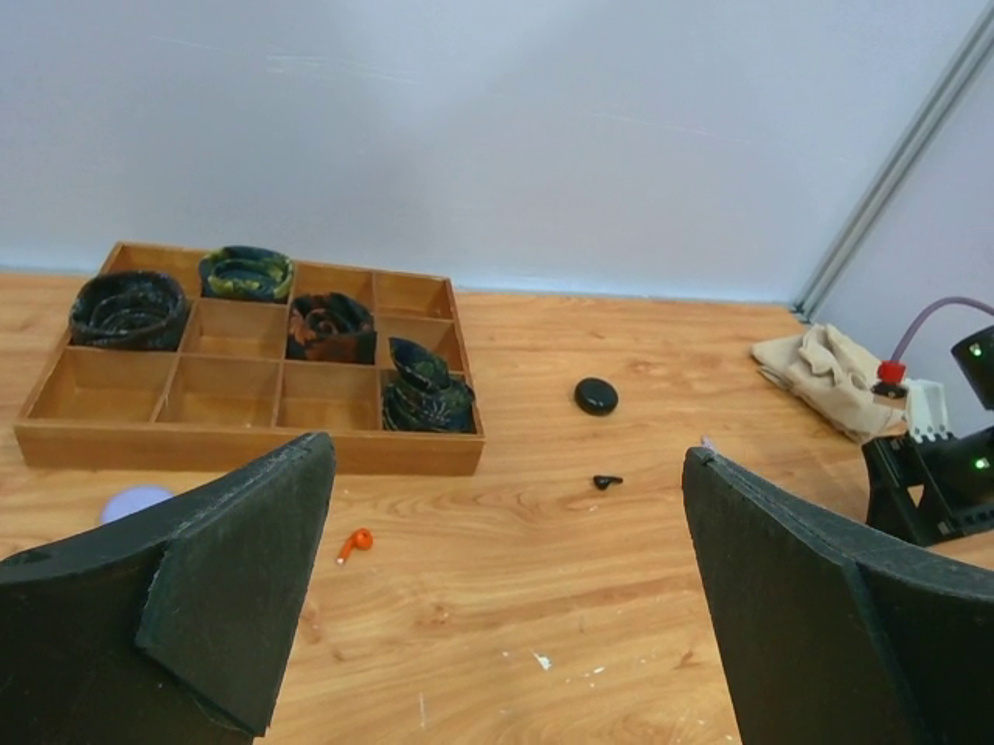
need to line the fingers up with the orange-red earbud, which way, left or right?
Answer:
Going by the photo, left.
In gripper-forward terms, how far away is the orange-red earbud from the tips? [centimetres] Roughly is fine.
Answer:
12 centimeters.
